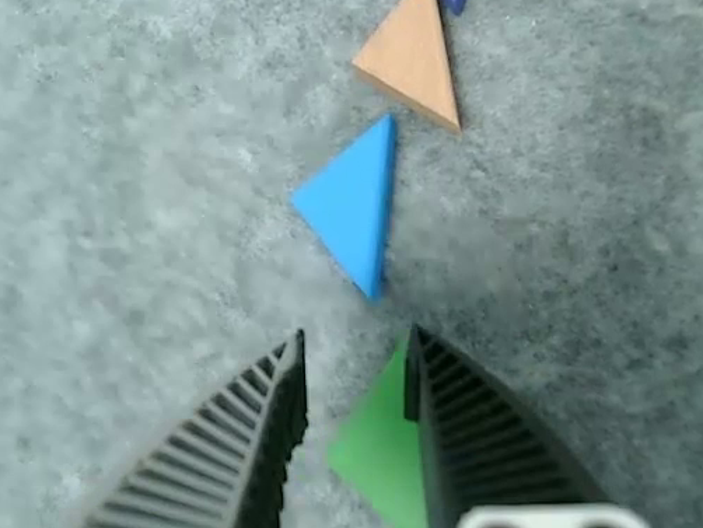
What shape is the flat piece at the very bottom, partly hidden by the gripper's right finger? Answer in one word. Triangle
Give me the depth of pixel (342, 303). about 6.5 in
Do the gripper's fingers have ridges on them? Yes, both fingers have a row of ridges.
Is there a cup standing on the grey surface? No, there's no cup.
